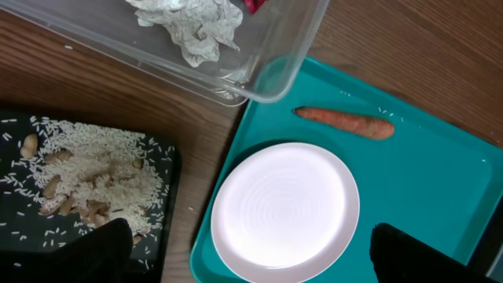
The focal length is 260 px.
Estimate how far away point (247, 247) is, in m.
0.319
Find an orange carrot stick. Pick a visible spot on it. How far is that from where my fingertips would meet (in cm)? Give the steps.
Where the fingertips would meet: at (249, 232), depth ~ 9.5 cm
Orange carrot stick: at (372, 128), depth ~ 29.9 cm
Ahead = object depth - fingertip depth = 29.9 - 9.5 = 20.4 cm
Right of the fingertips ~ 14.3 cm
Down from the fingertips ~ -5.0 cm
Total distance = sqrt(ahead**2 + right**2 + down**2) = sqrt(20.4**2 + 14.3**2 + (-5.0)**2) = 25.4 cm
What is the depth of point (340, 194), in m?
0.327
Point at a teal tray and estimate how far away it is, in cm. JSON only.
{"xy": [428, 176], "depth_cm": 36.2}
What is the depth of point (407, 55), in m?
0.323
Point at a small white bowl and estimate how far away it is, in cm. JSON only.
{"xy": [285, 213], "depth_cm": 32.1}
